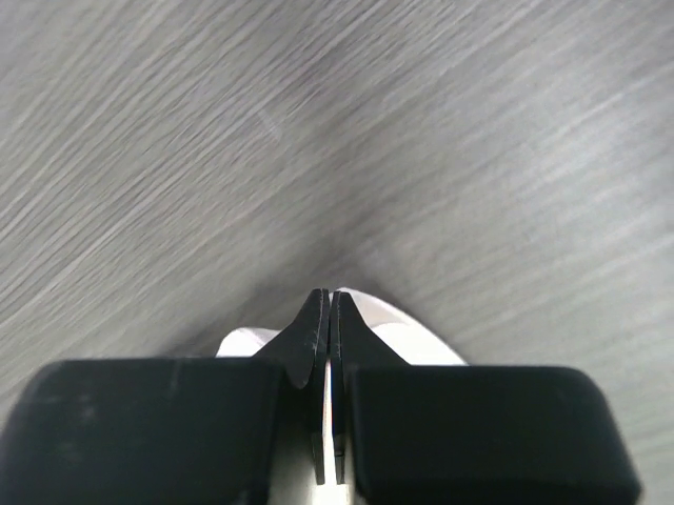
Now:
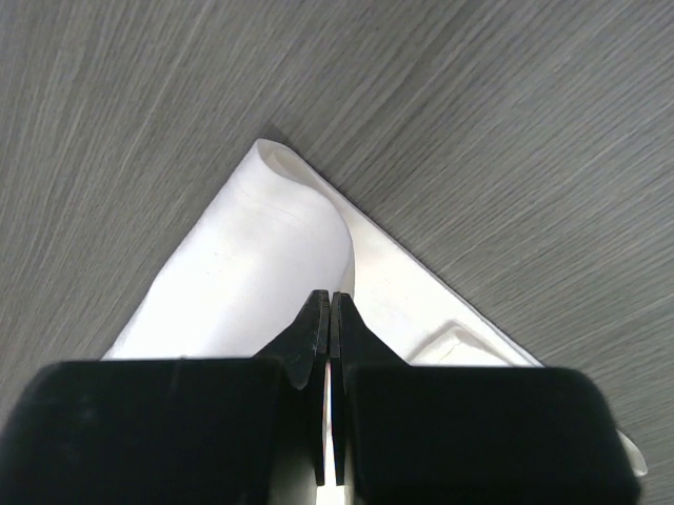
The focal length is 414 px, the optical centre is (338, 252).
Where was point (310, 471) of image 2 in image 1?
on the gripper
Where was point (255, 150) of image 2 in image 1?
hidden
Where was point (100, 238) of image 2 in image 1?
hidden
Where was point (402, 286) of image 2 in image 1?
out of view
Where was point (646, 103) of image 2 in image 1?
out of view
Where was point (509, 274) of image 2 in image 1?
out of view
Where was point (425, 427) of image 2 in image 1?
on the gripper
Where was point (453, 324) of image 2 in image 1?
out of view
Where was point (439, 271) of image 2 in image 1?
out of view
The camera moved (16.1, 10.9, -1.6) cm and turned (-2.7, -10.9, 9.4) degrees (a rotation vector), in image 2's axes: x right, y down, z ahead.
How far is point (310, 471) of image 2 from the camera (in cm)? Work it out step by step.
Same point in image 1: it moves with the camera, so can't triangulate
Depth ≈ 7.2 cm
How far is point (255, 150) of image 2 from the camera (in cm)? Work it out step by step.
Same point in image 1: hidden, so can't triangulate
Depth ≈ 18.8 cm
